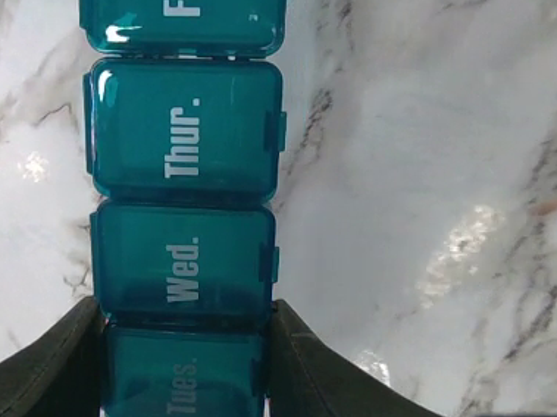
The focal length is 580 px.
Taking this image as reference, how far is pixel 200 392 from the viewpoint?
13.0cm

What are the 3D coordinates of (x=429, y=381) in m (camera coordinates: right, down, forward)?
(0.055, 0.063, 0.213)

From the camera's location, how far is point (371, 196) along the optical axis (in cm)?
20.4

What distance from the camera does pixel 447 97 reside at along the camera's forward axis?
0.20m

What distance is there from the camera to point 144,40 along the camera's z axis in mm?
106

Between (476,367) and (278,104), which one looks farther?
(476,367)

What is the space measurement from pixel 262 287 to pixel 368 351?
106 mm

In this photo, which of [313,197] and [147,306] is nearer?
[147,306]

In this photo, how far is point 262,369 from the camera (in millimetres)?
129

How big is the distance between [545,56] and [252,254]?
0.410ft

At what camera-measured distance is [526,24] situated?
0.617ft

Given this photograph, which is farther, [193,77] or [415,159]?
[415,159]

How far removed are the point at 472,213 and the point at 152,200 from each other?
4.83 inches

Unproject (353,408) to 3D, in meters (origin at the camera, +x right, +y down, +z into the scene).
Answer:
(0.010, 0.028, 0.080)

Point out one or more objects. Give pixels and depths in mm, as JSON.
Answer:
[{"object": "pill box", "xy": [182, 147], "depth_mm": 112}]

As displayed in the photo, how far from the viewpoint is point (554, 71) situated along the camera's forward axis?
0.19 meters

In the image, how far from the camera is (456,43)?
191 millimetres

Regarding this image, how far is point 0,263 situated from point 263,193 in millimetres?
162
